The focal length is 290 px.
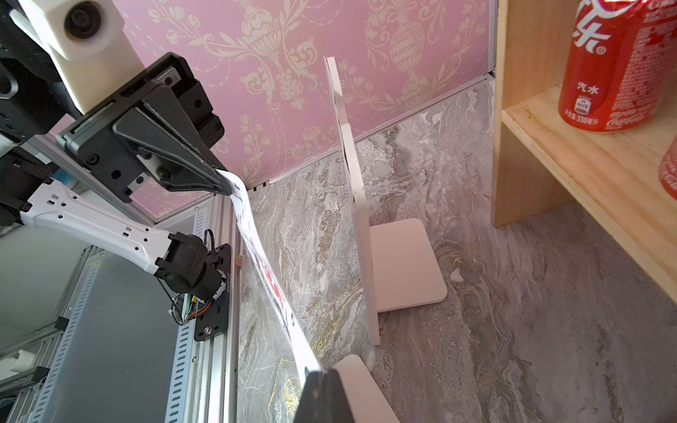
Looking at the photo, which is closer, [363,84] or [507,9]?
[507,9]

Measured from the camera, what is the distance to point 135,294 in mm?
698

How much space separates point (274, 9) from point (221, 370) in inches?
25.20

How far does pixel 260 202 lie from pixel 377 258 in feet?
1.148

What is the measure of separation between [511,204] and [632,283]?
0.156 meters

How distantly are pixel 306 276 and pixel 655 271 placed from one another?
44.5 centimetres

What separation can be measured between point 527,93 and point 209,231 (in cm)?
63.5

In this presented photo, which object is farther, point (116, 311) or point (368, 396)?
point (116, 311)

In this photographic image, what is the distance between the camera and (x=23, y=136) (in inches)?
9.86

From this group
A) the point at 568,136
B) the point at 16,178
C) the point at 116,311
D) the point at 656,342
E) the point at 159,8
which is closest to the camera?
the point at 568,136

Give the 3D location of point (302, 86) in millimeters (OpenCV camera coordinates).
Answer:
(-86, -270, 686)

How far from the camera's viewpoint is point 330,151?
2.690 feet

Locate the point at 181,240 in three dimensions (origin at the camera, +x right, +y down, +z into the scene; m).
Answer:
(-0.283, 0.048, 0.510)

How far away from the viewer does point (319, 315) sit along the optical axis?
0.500m

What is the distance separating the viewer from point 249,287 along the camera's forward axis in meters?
0.587

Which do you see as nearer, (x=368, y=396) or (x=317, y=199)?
(x=368, y=396)

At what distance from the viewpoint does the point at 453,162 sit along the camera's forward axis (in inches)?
23.18

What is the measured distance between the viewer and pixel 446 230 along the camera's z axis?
1.678ft

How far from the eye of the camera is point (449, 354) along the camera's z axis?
404 millimetres

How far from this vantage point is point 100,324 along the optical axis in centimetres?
68.5

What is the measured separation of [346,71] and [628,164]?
0.555 m

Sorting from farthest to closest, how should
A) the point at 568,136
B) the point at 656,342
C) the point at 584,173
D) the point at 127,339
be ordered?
the point at 127,339 > the point at 656,342 > the point at 568,136 > the point at 584,173

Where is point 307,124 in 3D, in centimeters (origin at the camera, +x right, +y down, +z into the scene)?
(-8.0, -20.7, 75.3)
